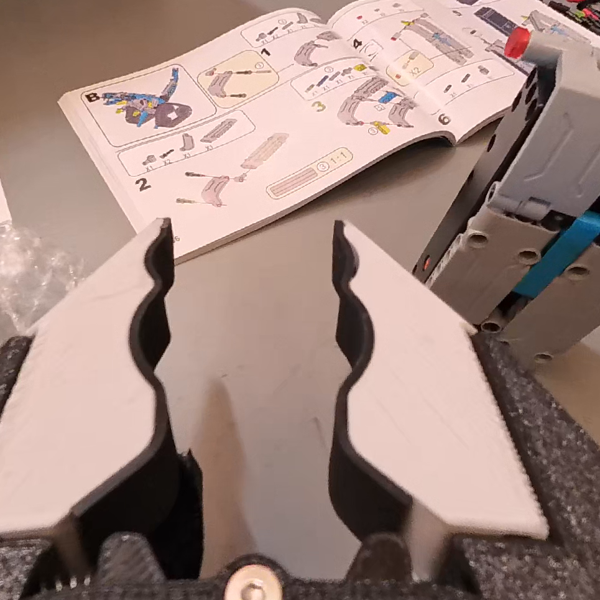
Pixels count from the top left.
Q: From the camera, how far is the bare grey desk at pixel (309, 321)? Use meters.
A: 0.209m.
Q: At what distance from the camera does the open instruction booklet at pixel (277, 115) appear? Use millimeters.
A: It's about 257mm away.
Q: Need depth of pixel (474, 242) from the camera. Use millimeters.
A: Around 164mm.
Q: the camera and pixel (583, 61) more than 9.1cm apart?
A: Yes.
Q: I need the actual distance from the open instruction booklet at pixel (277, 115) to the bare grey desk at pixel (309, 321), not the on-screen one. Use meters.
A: approx 0.117m
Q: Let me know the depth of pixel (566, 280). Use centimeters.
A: It's roughly 16.8cm from the lens.
